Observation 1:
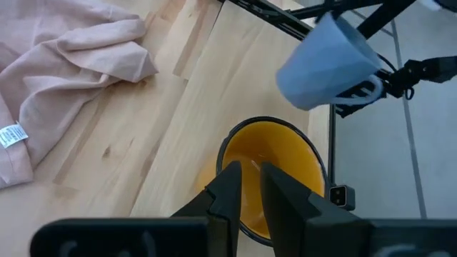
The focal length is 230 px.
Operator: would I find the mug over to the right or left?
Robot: Right
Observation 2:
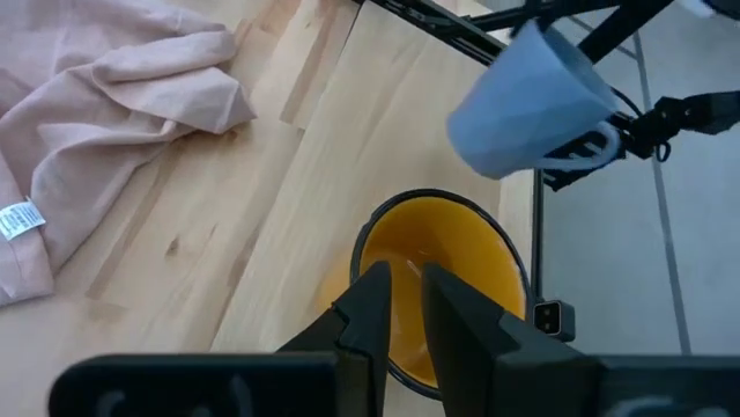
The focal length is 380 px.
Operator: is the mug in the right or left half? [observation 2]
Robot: Right
